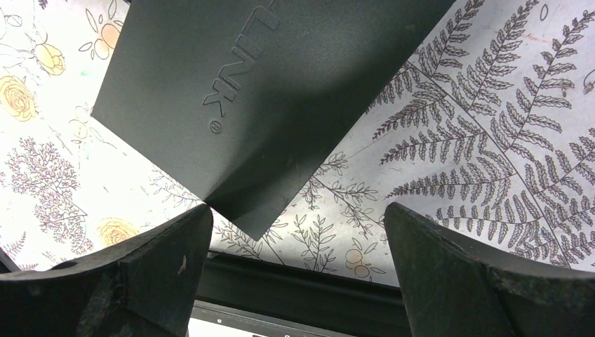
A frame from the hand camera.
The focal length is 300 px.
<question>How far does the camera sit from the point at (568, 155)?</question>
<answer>Approximately 0.126 m</answer>
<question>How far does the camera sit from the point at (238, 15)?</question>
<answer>Approximately 0.112 m</answer>
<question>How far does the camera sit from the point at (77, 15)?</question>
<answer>Approximately 0.153 m</answer>
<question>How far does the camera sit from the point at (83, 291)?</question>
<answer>Approximately 0.061 m</answer>
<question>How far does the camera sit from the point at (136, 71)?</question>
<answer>Approximately 0.128 m</answer>
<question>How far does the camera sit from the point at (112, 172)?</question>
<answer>Approximately 0.183 m</answer>
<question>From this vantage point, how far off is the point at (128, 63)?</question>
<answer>Approximately 0.128 m</answer>
